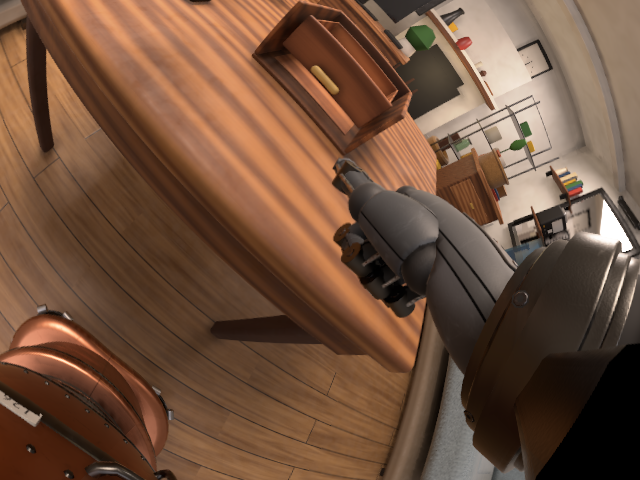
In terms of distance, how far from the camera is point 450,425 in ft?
3.673

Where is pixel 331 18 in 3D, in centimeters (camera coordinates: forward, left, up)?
(35.0, -2.1, 40.7)

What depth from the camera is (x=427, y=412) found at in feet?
4.701

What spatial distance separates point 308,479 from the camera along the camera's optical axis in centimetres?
89.9

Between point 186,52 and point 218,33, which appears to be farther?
point 218,33

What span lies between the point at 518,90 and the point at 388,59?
2611mm

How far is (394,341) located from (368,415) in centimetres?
134.9

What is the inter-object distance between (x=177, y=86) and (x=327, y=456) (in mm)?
1548

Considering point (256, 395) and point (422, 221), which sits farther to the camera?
point (256, 395)

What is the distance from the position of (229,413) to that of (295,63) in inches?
44.67

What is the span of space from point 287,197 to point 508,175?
500.5cm

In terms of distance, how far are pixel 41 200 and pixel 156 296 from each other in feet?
1.986

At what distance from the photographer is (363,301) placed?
1.044ft

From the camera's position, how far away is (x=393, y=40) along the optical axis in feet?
6.259

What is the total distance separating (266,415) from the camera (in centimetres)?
91.9

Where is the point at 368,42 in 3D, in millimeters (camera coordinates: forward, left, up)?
(376, -90, 368)

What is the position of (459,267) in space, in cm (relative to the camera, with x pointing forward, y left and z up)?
(6.3, -3.8, -0.8)

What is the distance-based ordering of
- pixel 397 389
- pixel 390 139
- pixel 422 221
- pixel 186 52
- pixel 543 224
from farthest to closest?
pixel 543 224, pixel 397 389, pixel 390 139, pixel 186 52, pixel 422 221

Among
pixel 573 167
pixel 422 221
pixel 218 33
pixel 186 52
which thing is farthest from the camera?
pixel 573 167

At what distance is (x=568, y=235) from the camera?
213.3 centimetres

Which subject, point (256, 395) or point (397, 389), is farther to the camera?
point (397, 389)

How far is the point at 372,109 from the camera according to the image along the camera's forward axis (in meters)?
0.336

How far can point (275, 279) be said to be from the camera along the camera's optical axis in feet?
1.096
